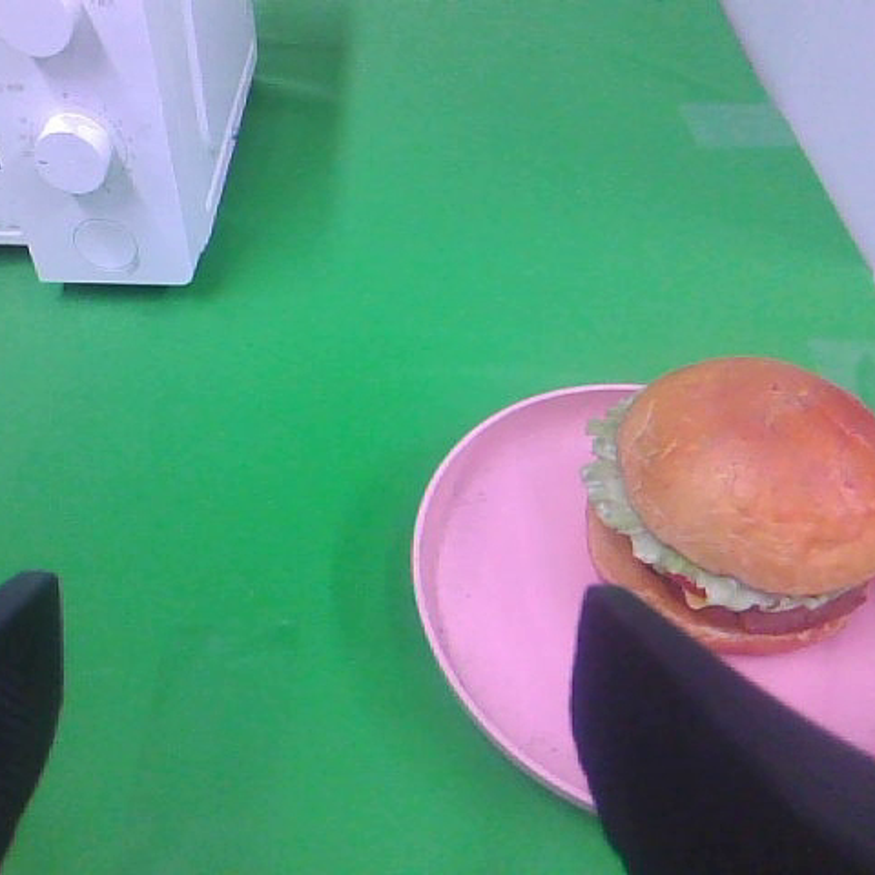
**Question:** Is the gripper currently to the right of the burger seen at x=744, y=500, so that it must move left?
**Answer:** no

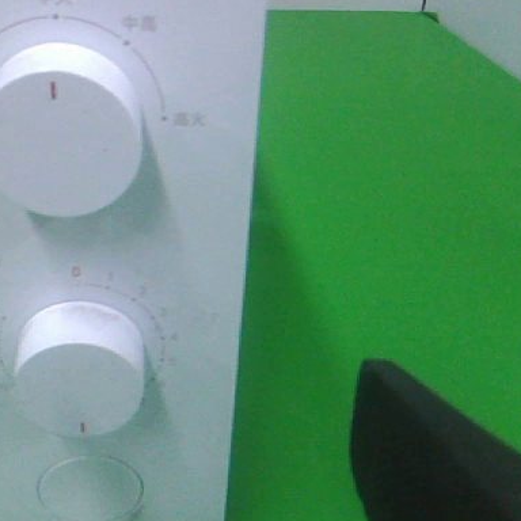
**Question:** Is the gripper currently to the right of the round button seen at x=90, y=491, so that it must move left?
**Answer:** yes

